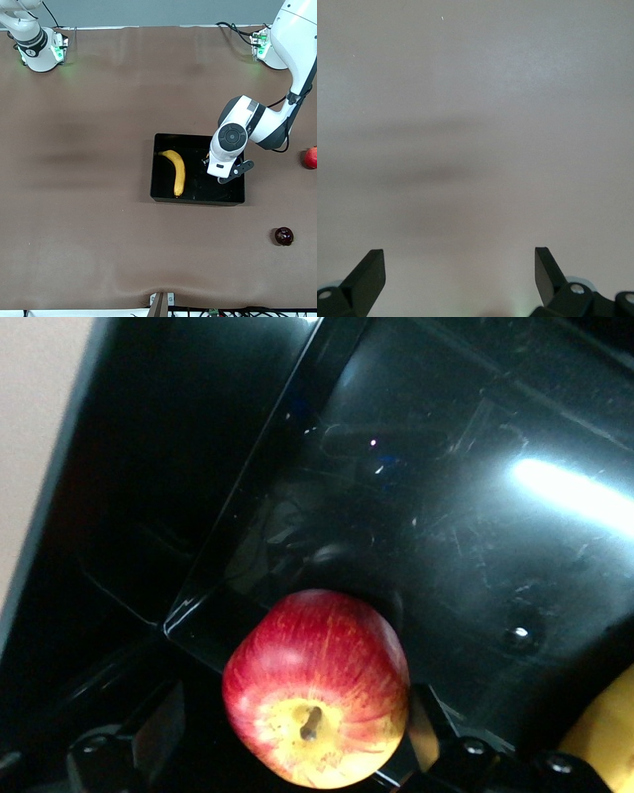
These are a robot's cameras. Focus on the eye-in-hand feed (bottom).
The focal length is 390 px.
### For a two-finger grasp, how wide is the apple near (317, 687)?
6.8 centimeters

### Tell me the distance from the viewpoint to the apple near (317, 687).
12.8 centimeters

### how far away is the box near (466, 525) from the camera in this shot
16.9 centimeters

